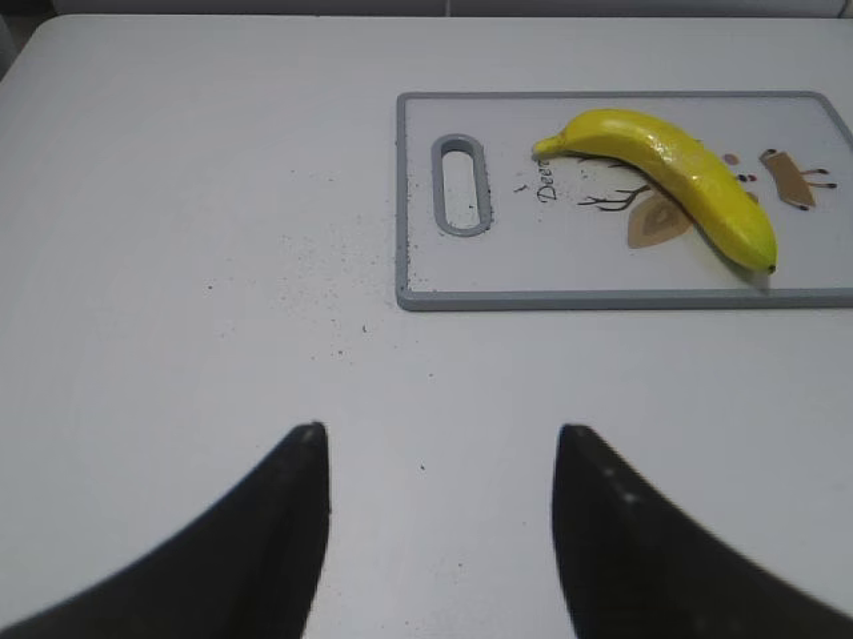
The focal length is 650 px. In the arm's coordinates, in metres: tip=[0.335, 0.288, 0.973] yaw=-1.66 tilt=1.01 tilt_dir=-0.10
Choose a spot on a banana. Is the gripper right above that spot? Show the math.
Banana: at (647, 143)
Spot straight below the gripper: below the image
Offset right in the image: about 0.151 m
Offset up in the image: about 0.328 m
Image right, in the arm's axes = (cos(yaw), sin(yaw)) = (cos(-1.66), sin(-1.66)) = (-0.089, -0.996)
Image up, in the arm's axes = (-sin(yaw), cos(yaw)) = (0.996, -0.089)
Move = offset right * image right + offset up * image up = 0.151 * (-0.089, -0.996) + 0.328 * (0.996, -0.089) = (0.313, -0.180) m
Target = tip + move = (0.335, 0.288) + (0.313, -0.180) = (0.648, 0.108) m
Distance to move = sqrt(0.313^2 + (-0.180)^2) = 0.361 m
Lined up (within 0.02 m)? 0.361 >= 0.02, so no
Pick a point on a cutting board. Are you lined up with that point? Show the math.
Cutting board: at (561, 232)
Spot straight below the gripper: below the image
Offset right in the image: about 0.089 m
Offset up in the image: about 0.268 m
Image right, in the arm's axes = (cos(yaw), sin(yaw)) = (cos(-1.66), sin(-1.66)) = (-0.089, -0.996)
Image up, in the arm's axes = (-sin(yaw), cos(yaw)) = (0.996, -0.089)
Move = offset right * image right + offset up * image up = 0.089 * (-0.089, -0.996) + 0.268 * (0.996, -0.089) = (0.259, -0.112) m
Target = tip + move = (0.335, 0.288) + (0.259, -0.112) = (0.594, 0.176) m
Distance to move = sqrt(0.259^2 + (-0.112)^2) = 0.282 m
Lined up (within 0.02 m)? 0.282 >= 0.02, so no
